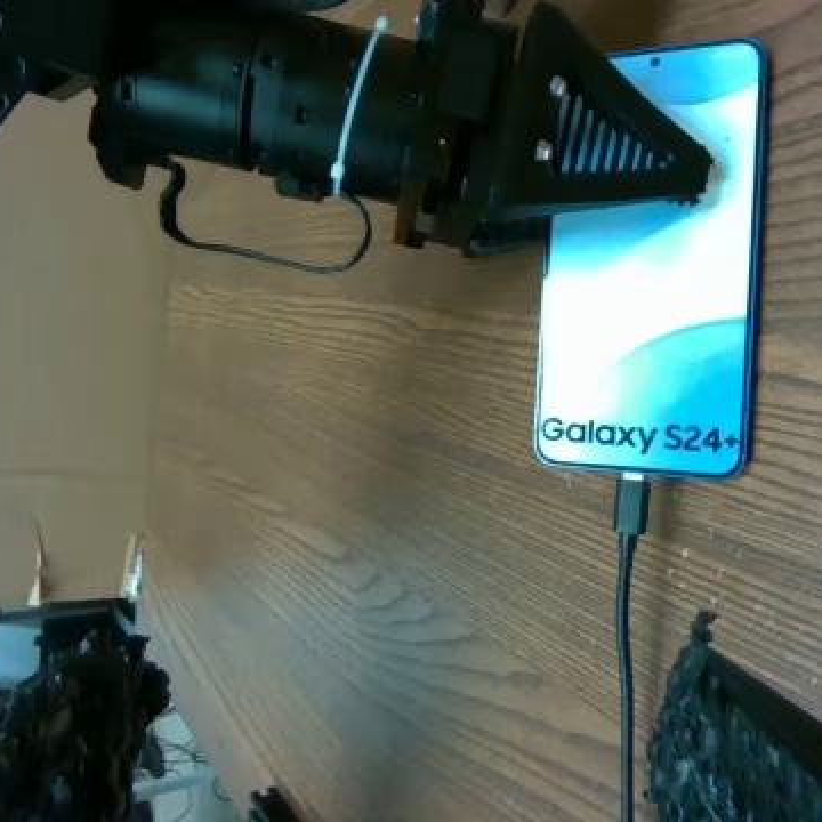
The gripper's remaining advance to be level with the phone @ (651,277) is 208 mm.
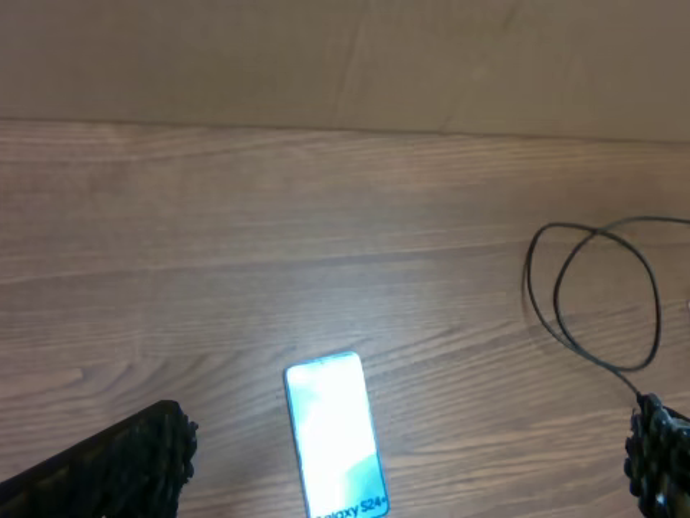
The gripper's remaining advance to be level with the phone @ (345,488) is 229 mm.
